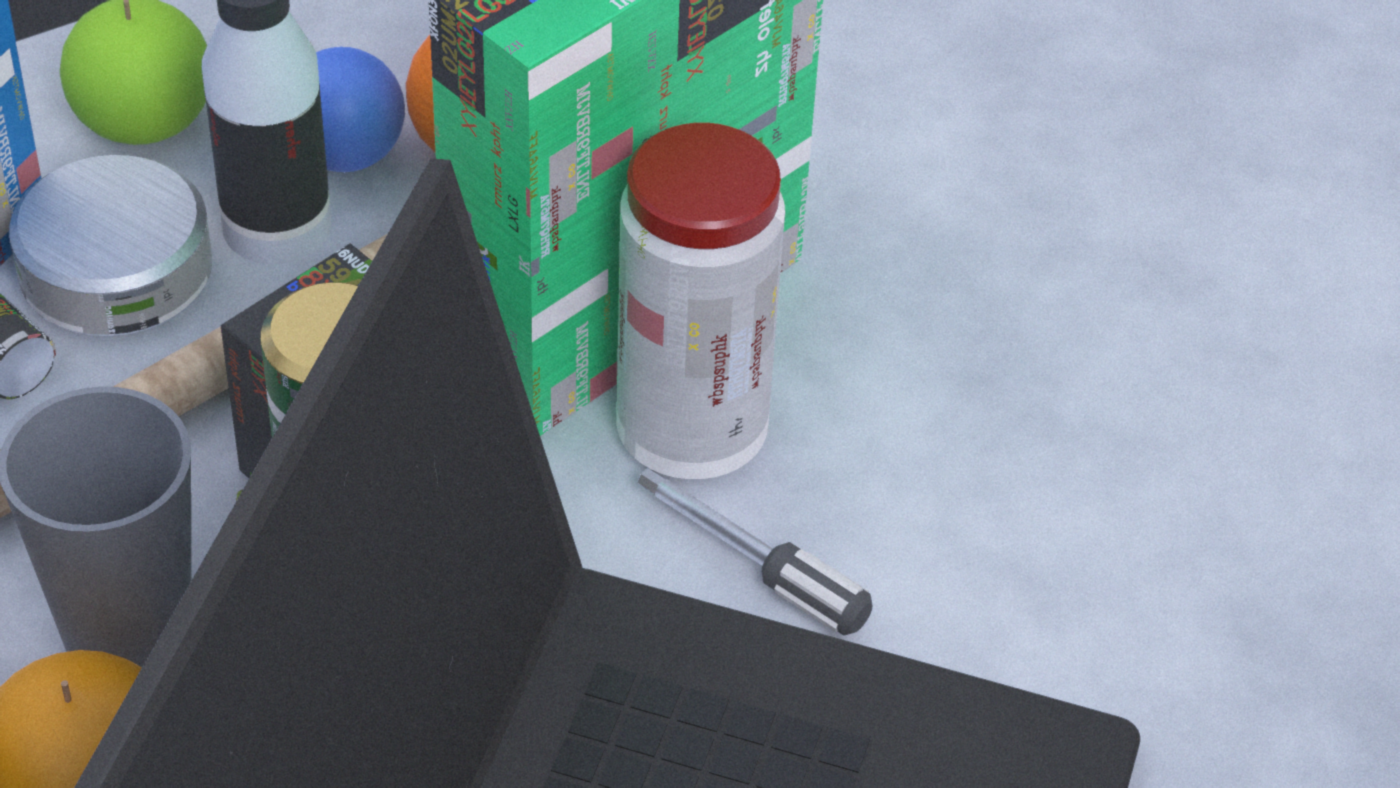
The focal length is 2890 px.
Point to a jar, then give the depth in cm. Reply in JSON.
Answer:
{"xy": [698, 299], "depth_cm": 112.7}

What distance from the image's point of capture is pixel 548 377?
1.21 metres

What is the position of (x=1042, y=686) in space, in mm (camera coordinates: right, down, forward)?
(136, 116, 1150)

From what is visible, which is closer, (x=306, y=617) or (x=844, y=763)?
(x=306, y=617)

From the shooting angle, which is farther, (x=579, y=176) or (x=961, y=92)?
(x=961, y=92)

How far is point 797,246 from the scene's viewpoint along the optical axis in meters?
1.29

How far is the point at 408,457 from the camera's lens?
101.1cm

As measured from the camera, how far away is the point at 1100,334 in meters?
1.28

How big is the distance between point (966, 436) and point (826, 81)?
9.04 inches

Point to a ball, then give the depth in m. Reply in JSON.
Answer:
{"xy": [358, 108], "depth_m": 1.292}

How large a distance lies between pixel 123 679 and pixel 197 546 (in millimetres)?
136

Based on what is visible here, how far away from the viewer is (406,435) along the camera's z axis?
100.8 centimetres

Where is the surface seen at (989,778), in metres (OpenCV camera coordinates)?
(0.111, 0.147, 1.106)

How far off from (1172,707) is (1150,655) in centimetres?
2.6

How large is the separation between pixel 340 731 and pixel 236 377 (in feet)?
0.74

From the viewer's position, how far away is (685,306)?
3.709 ft

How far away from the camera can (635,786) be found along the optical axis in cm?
109.7

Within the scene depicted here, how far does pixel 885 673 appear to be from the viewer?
1.14 meters

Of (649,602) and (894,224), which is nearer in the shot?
(649,602)
